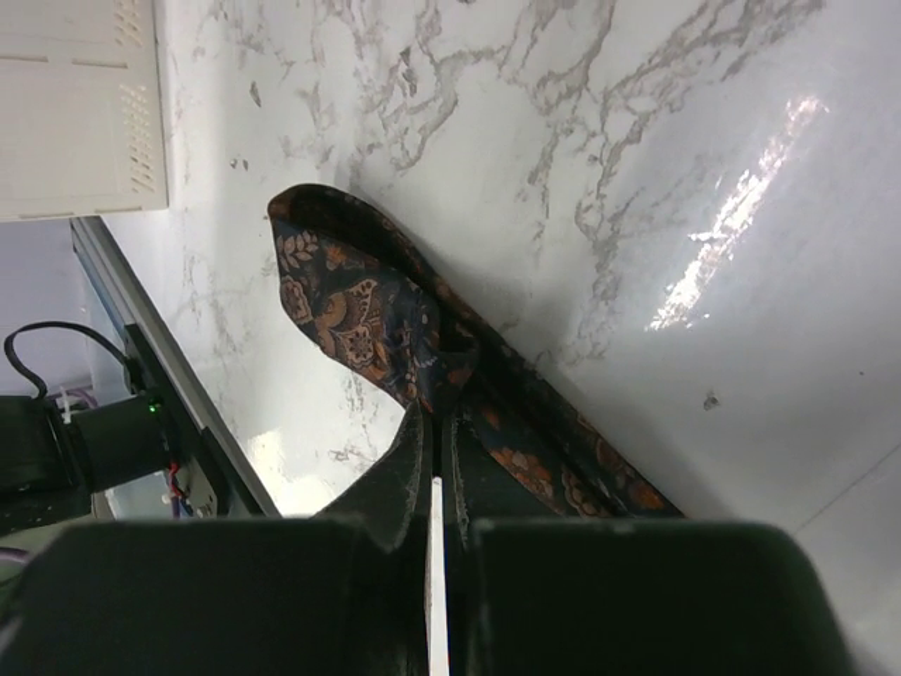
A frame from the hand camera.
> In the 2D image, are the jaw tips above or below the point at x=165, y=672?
above
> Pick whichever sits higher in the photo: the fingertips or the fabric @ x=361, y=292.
the fabric @ x=361, y=292
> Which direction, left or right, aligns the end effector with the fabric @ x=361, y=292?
left
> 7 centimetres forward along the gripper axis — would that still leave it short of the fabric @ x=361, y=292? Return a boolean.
false
